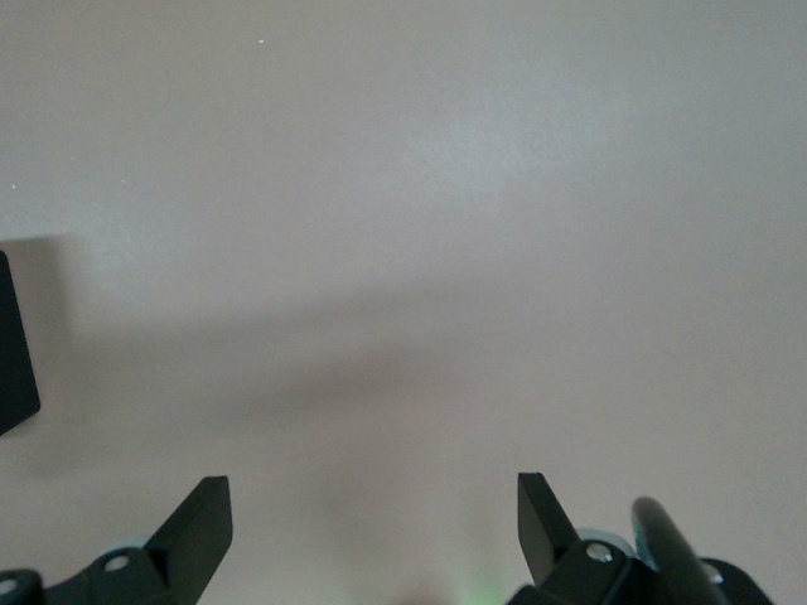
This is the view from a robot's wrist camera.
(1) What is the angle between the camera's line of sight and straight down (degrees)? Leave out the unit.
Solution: 11
